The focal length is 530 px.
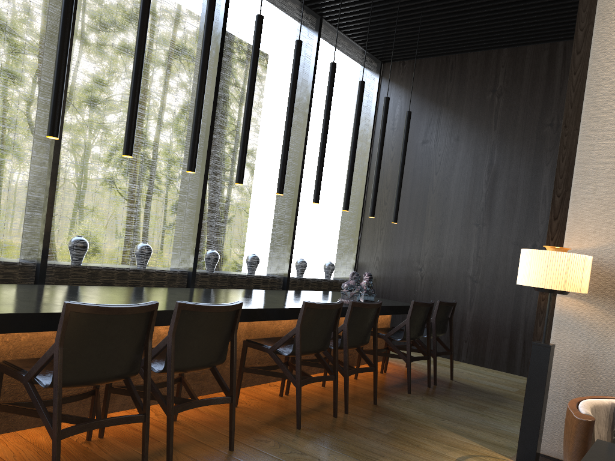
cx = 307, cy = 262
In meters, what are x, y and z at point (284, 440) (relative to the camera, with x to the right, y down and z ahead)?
(-0.14, 1.08, 3.19)

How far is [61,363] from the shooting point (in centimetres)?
217

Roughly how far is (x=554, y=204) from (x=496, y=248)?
10.8ft

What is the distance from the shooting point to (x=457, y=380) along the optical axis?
18.2ft

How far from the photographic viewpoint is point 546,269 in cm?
290

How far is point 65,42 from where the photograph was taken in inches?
111

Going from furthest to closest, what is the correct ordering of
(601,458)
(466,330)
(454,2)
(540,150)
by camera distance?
(466,330) > (540,150) > (454,2) > (601,458)

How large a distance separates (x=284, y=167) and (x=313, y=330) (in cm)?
146

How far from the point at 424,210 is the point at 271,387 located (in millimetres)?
3724

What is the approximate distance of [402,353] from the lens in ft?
15.7

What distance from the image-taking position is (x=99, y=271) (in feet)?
14.8

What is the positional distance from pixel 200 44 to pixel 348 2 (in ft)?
6.08

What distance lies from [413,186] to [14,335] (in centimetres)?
551

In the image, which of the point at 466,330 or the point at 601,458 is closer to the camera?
the point at 601,458

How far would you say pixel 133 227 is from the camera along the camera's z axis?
472cm

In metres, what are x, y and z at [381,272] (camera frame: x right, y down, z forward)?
(1.03, 0.15, 7.42)

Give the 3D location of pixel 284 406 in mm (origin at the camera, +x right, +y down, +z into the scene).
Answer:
(-169, 1055, 3891)

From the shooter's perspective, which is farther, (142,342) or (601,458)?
(142,342)

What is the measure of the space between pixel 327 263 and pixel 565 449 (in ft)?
15.7

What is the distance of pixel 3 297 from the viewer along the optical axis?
9.29 feet

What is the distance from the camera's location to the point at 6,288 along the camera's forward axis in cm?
317

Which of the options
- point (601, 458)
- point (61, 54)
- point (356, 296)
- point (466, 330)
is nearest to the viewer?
point (601, 458)

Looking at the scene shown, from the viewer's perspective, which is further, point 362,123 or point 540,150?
point 362,123
